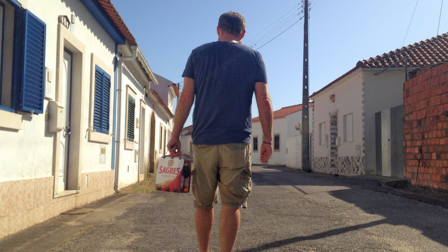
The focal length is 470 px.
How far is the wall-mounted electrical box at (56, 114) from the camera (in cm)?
566.0
